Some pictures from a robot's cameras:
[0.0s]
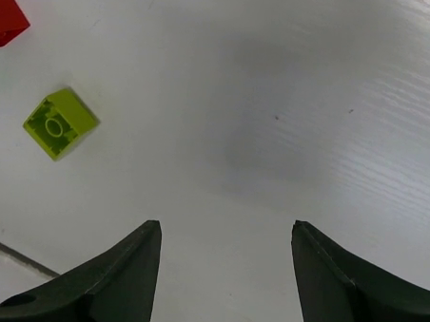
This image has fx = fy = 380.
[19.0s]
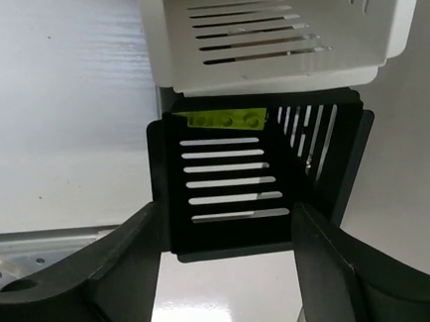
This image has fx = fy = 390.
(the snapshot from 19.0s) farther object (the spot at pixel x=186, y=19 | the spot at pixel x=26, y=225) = The spot at pixel x=26, y=225
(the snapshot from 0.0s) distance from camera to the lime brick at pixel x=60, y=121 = 24.7 centimeters
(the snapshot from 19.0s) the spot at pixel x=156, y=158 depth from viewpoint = 14.4 centimeters
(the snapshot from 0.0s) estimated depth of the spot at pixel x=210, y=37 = 21.0 centimeters
